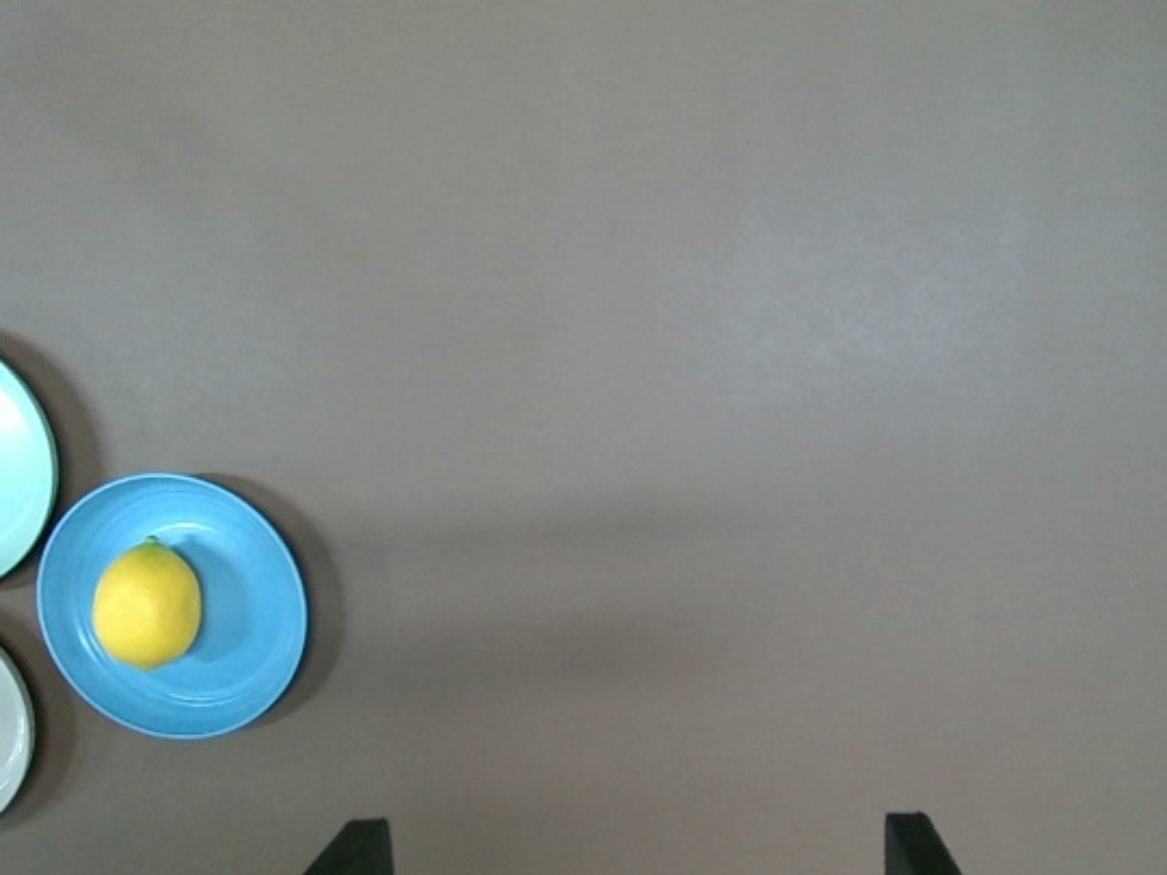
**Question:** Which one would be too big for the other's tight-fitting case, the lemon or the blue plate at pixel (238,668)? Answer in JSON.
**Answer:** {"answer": "the blue plate"}

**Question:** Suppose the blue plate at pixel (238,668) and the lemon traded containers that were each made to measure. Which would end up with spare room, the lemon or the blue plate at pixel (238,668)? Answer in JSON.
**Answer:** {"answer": "the lemon"}

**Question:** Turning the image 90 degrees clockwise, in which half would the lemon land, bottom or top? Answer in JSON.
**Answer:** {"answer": "top"}

